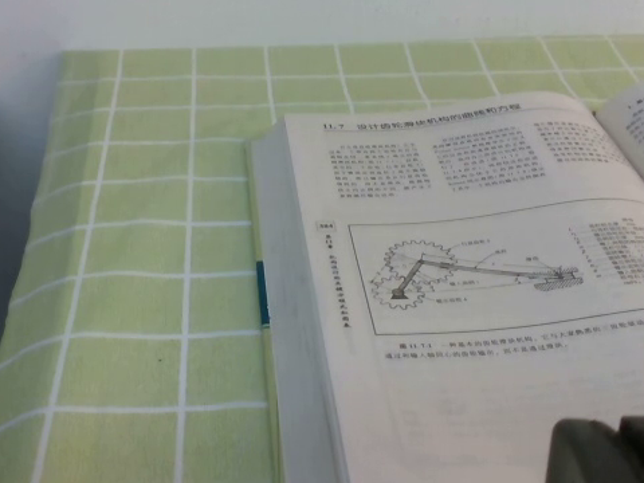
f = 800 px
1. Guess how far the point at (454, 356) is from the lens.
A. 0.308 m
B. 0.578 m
A. 0.308 m
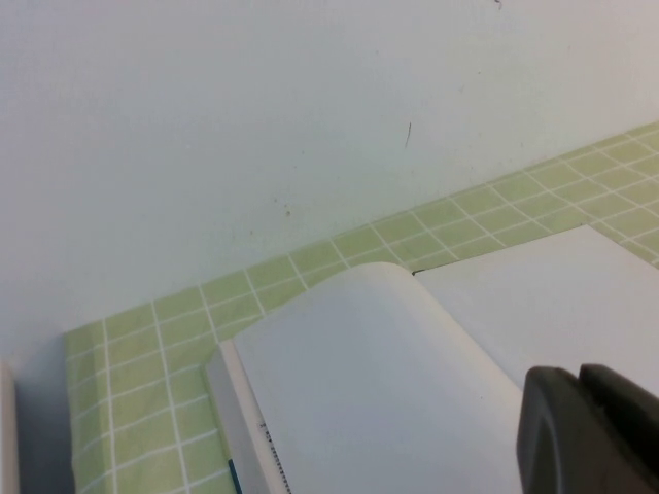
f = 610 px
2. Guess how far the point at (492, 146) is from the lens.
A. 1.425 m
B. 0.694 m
B. 0.694 m
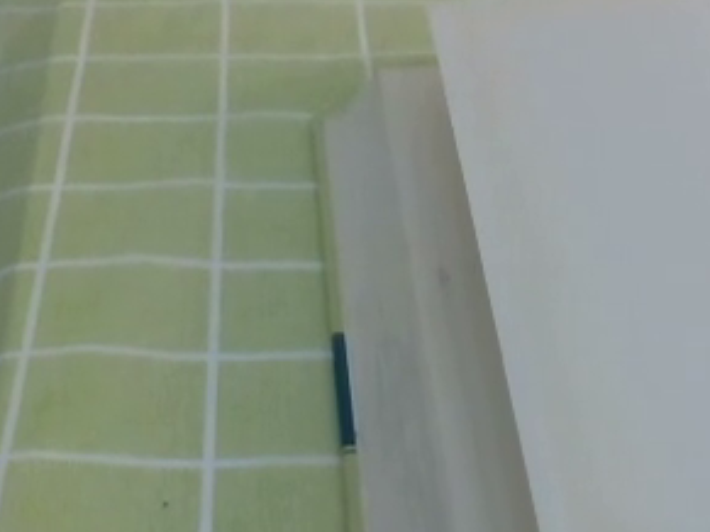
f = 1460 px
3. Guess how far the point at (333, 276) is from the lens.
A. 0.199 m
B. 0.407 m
B. 0.407 m
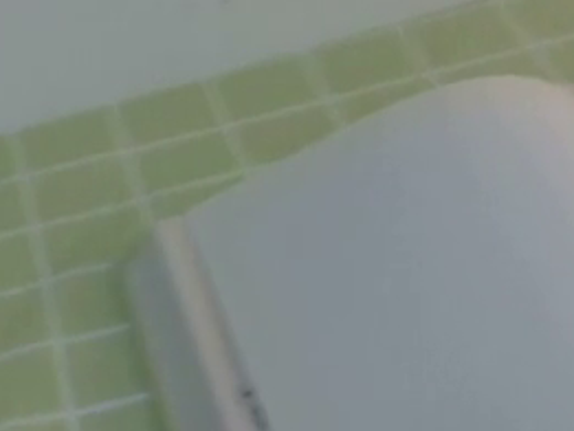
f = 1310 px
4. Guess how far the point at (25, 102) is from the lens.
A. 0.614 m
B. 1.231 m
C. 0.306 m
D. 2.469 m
A. 0.614 m
